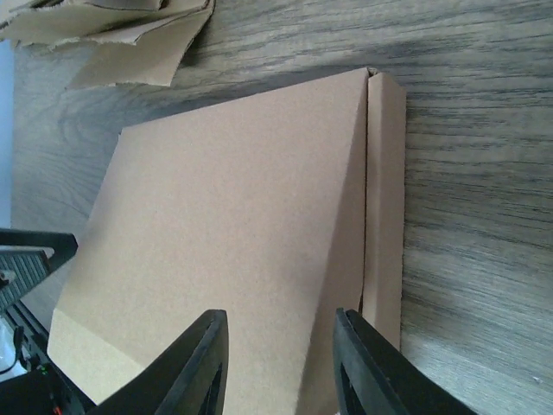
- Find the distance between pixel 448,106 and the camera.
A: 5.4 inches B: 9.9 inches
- A
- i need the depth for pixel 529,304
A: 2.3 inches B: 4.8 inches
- B
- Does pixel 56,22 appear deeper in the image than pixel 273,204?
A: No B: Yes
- B
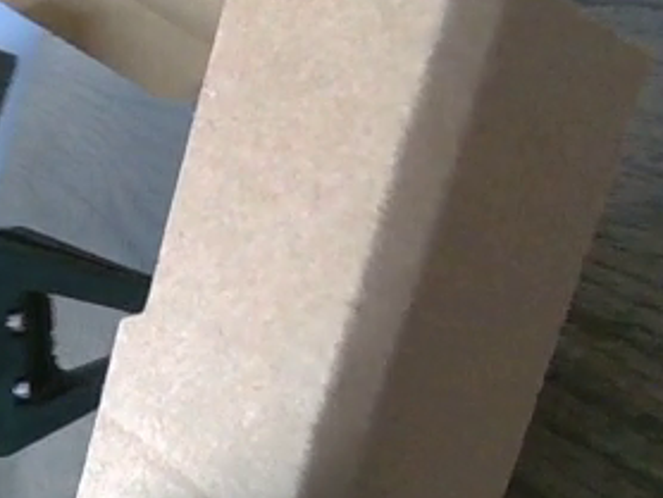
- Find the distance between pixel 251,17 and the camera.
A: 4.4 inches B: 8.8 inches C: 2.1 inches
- A
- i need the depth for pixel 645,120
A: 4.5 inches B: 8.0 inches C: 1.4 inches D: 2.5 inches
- B
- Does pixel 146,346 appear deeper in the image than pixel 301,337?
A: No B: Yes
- B
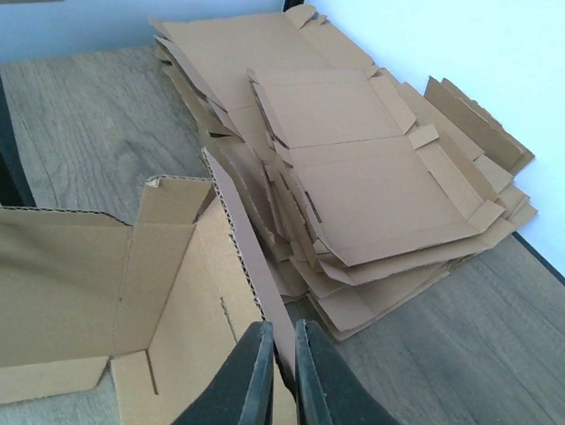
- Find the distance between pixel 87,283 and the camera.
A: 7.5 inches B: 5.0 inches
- A
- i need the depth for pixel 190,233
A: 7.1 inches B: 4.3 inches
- A
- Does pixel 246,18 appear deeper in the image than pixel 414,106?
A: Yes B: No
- A
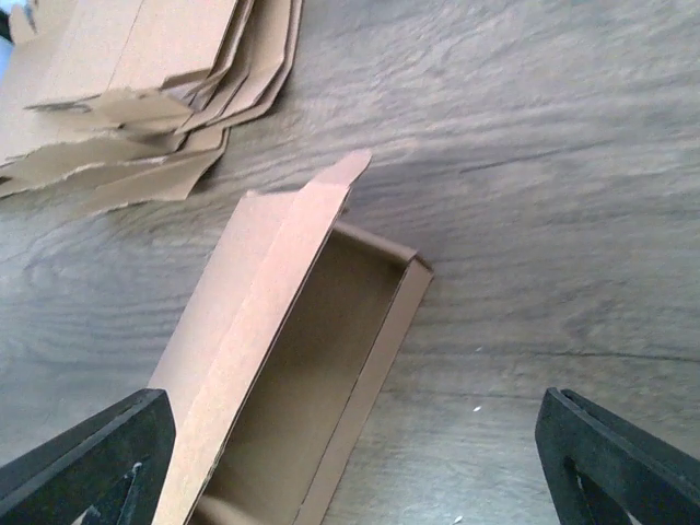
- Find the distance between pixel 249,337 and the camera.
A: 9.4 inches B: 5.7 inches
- B
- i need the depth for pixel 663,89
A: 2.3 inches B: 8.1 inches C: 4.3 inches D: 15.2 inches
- B
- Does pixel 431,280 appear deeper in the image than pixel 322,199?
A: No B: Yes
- B
